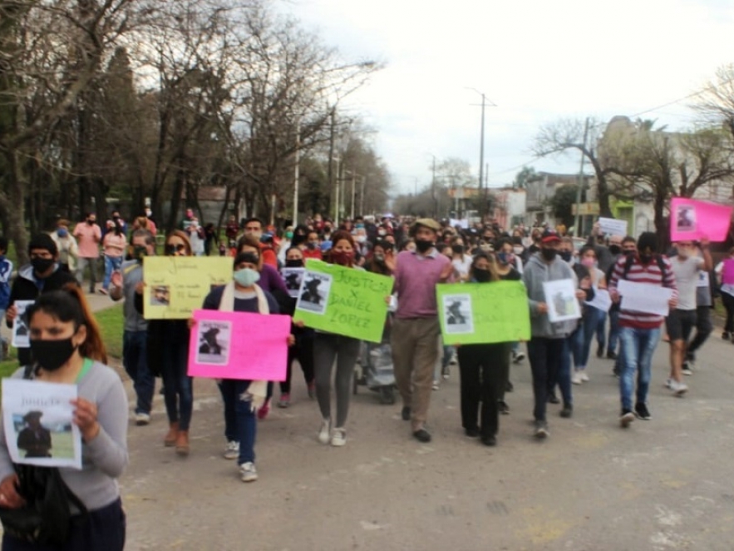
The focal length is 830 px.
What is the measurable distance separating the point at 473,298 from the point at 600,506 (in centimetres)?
227

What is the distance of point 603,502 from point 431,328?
89.6 inches

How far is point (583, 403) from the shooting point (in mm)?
9246

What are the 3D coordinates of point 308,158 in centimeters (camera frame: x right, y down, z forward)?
(-291, -583, 4157)

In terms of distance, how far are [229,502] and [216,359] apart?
1.13 m

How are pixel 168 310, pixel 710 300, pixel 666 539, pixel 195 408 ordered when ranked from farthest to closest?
pixel 710 300 > pixel 195 408 > pixel 168 310 > pixel 666 539

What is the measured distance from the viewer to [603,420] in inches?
332

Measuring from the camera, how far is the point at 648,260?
854 centimetres

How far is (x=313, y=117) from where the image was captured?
30.0m

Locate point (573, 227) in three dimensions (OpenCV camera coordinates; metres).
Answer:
(17.66, -4.10, 71.52)

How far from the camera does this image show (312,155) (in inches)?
1727

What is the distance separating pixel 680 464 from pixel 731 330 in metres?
9.21

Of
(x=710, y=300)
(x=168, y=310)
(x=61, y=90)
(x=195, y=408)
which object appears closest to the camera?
(x=168, y=310)

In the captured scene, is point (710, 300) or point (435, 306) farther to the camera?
point (710, 300)

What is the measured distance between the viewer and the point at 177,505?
5.79 meters

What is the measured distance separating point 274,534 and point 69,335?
103 inches

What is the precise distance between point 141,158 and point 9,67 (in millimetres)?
24917

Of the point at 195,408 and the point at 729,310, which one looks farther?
the point at 729,310

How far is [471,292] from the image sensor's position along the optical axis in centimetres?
750

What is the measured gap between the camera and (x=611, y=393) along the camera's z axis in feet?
32.3

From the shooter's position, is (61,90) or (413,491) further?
(61,90)

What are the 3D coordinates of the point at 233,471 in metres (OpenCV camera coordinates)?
(-1.05, 1.55, 6.57)

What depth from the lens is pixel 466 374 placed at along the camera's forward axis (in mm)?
7593
